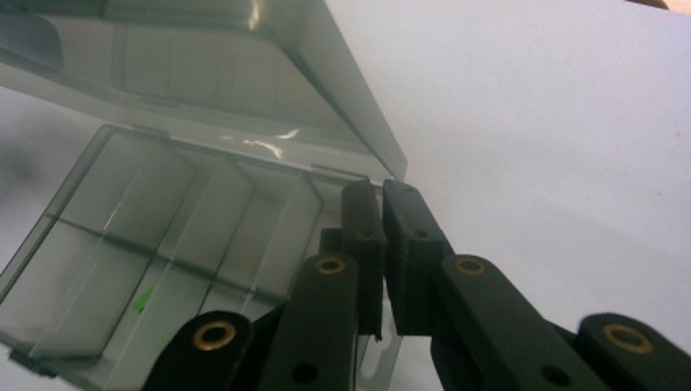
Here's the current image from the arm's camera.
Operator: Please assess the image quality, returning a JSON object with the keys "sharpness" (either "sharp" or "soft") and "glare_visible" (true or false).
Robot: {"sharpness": "soft", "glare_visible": true}
Operator: For pixel (400, 364) and the box at (163, 245), which is farther from the camera?
Robot: box at (163, 245)
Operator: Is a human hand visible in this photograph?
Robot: No, none is visible.
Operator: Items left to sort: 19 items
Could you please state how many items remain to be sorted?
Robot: There are 19 items left to sort.
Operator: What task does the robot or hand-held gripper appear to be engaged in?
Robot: The gripper appears to be working at an open, clear compartmented box, perhaps to sort small items or to move its lid.
